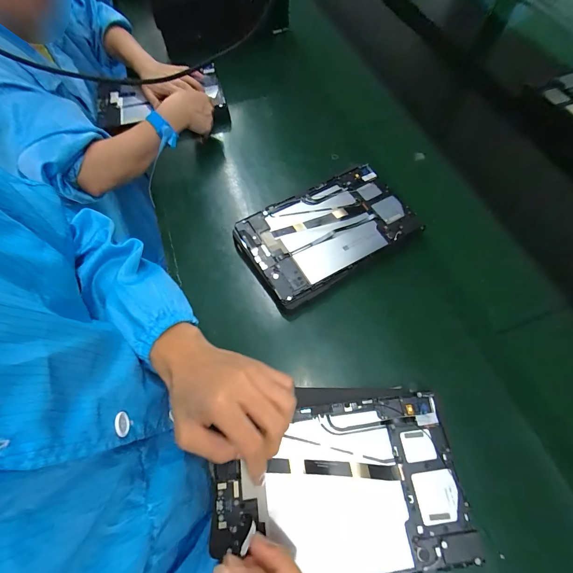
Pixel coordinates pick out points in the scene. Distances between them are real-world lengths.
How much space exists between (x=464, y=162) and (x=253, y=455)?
722 mm

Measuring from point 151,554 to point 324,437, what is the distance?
0.178 meters

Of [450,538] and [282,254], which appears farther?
[282,254]

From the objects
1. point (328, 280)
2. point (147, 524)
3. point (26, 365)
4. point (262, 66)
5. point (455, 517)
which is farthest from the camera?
point (262, 66)

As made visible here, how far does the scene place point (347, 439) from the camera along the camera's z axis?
320mm

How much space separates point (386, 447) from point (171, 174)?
1.784 ft

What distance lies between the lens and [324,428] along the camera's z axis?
1.065 feet

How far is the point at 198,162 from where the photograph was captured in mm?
566

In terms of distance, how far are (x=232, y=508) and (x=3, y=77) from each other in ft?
1.880

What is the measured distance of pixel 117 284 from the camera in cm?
32.0

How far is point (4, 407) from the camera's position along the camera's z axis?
17.0 centimetres

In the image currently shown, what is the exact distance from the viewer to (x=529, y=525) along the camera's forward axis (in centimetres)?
31.1

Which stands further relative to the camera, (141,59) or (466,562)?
(141,59)

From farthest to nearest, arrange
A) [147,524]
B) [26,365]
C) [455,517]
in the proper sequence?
[455,517]
[147,524]
[26,365]

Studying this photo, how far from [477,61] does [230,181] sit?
3.019 ft

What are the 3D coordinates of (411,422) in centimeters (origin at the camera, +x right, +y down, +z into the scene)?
(13.5, 14.7, 32.4)

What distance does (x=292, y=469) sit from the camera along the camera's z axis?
0.307 metres

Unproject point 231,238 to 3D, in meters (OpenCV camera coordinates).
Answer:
(-0.084, -0.073, 0.457)

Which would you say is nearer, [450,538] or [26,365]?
[26,365]

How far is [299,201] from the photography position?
0.466 metres

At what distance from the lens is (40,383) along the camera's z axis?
7.47 inches

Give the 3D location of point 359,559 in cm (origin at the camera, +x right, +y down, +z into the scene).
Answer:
(6.7, 25.0, 27.5)

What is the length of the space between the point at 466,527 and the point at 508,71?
1.133 m
